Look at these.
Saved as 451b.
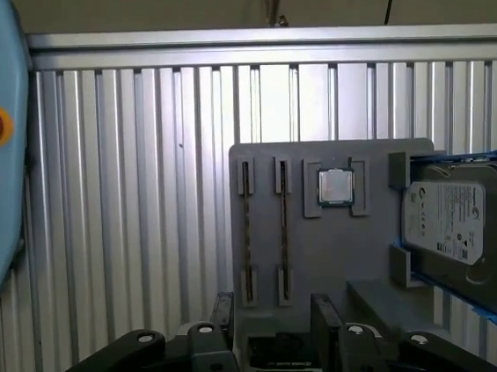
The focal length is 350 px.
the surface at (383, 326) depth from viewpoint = 25.4 cm
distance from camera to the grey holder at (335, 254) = 35.1 cm
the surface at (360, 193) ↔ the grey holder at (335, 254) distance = 6.7 cm
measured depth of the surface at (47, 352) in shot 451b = 36.0 cm
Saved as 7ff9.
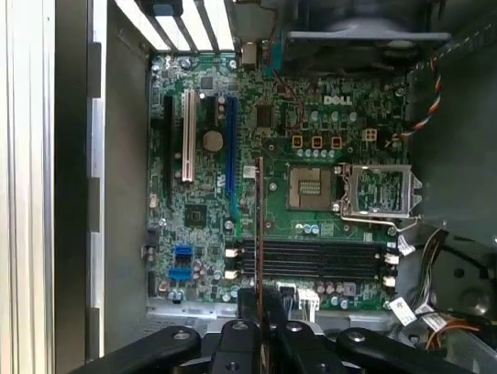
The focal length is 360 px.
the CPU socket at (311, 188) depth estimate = 35.3 cm
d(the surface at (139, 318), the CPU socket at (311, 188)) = 20.9 cm
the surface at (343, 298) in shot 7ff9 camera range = 35.7 cm
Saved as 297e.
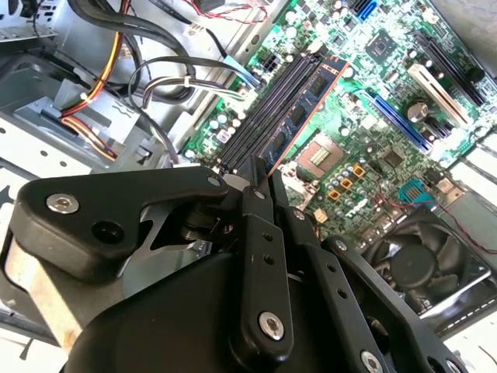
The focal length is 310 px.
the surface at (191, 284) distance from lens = 7.3 cm
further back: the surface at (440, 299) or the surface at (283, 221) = the surface at (440, 299)
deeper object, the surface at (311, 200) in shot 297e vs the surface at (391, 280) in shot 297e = the surface at (311, 200) in shot 297e
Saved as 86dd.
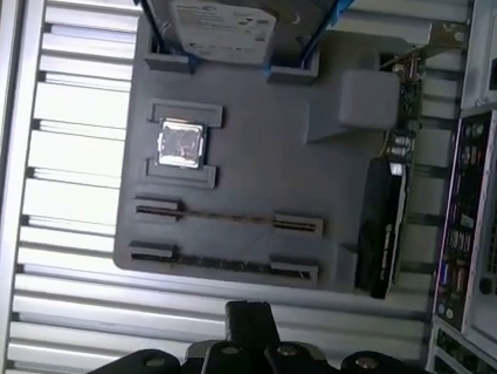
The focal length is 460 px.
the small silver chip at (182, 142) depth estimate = 35.1 cm
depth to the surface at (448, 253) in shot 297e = 25.8 cm
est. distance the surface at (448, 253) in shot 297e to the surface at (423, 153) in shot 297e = 11.8 cm
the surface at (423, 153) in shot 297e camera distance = 33.1 cm
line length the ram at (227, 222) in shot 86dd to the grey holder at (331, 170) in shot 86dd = 9.1 cm
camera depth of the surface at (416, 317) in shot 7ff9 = 32.7 cm
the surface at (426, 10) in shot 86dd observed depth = 37.7 cm
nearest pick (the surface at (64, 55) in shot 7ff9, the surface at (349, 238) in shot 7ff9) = the surface at (64, 55) in shot 7ff9
